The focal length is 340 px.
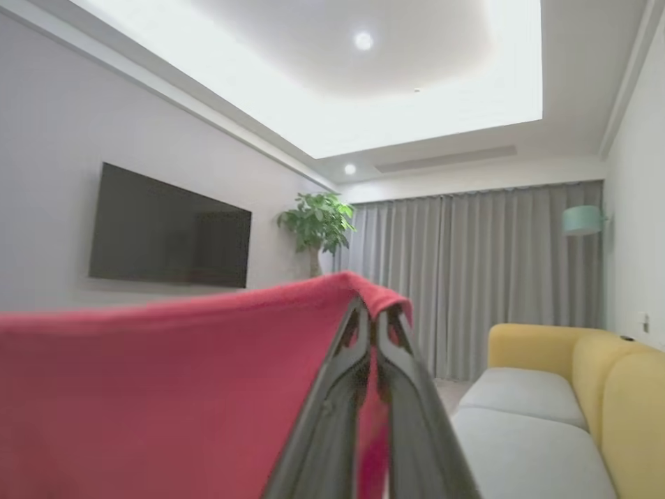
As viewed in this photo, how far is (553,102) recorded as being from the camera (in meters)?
2.449

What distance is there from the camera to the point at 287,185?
380.1 centimetres

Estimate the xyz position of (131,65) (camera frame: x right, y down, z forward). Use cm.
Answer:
(-132.3, -121.2, 249.3)

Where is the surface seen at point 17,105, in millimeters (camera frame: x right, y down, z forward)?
(-1656, -755, 1979)

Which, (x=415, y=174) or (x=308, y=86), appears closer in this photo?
(x=308, y=86)

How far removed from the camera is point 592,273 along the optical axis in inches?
116.06

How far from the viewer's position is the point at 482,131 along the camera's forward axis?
9.736 ft

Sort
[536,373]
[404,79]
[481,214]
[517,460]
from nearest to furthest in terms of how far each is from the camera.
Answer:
[517,460]
[536,373]
[404,79]
[481,214]

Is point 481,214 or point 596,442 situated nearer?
point 596,442

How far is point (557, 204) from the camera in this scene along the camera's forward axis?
320.7cm

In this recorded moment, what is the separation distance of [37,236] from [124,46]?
130.3cm

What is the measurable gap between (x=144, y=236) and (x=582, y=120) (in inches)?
132.83

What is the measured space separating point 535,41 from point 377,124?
5.024 feet

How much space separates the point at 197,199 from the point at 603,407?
111.28 inches

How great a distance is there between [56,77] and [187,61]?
31.34 inches

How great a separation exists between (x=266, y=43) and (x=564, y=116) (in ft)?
7.439

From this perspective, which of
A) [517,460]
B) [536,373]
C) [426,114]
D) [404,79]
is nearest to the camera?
[517,460]

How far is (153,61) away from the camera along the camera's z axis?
2523mm

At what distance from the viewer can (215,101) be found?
297.5 centimetres

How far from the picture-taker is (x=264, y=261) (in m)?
3.441

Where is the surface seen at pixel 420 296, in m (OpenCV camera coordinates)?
(0.985, 0.524, 3.755)

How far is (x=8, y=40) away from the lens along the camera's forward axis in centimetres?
195.7

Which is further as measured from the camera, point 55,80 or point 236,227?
point 236,227
